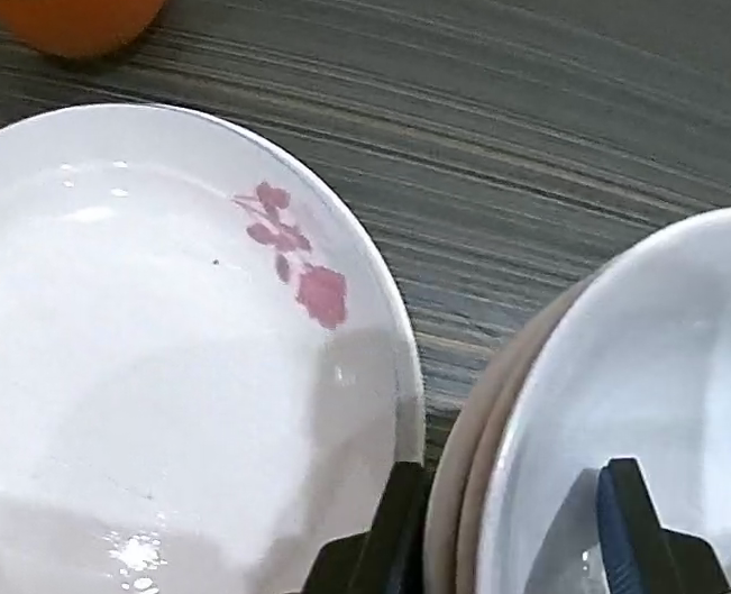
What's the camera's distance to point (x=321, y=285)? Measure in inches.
7.5 inches
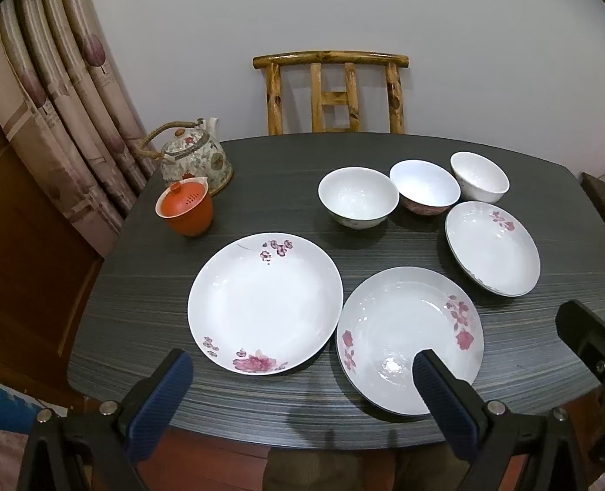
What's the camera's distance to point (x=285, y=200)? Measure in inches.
17.3 inches
